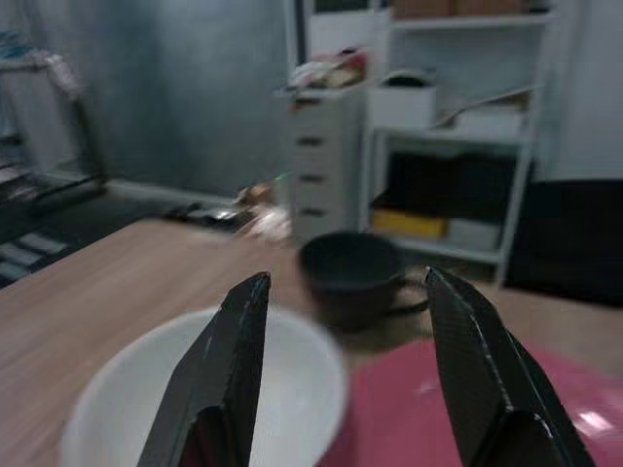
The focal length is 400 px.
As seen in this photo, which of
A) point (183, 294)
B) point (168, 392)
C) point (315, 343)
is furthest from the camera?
point (183, 294)

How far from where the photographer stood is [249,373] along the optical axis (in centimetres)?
7.7

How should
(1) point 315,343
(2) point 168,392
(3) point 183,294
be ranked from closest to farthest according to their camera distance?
(2) point 168,392
(1) point 315,343
(3) point 183,294

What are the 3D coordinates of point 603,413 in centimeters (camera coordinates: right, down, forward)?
(22.1, 13.8, 30.7)

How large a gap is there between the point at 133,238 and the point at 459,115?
981mm

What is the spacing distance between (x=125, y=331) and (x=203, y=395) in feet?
1.52

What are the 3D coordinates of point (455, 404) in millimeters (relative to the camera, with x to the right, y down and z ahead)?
(29, 36, 84)

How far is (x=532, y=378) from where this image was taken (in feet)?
0.23

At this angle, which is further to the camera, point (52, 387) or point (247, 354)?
point (52, 387)

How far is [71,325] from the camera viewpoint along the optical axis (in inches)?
19.29

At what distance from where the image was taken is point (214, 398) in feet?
0.21

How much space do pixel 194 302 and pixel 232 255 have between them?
124mm

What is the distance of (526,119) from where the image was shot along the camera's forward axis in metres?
1.13

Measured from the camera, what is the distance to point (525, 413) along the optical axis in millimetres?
64

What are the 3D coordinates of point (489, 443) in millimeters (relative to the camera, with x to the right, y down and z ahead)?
(31, 37, 70)

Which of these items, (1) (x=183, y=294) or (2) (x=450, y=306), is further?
(1) (x=183, y=294)

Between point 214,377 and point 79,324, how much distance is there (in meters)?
0.51

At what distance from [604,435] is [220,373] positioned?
1.125ft

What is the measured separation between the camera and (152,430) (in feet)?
0.22

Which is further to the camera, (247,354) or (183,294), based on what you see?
(183,294)

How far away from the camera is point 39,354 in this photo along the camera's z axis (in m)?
0.45

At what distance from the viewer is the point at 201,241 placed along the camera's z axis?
2.223 ft

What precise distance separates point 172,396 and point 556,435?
2.48 inches
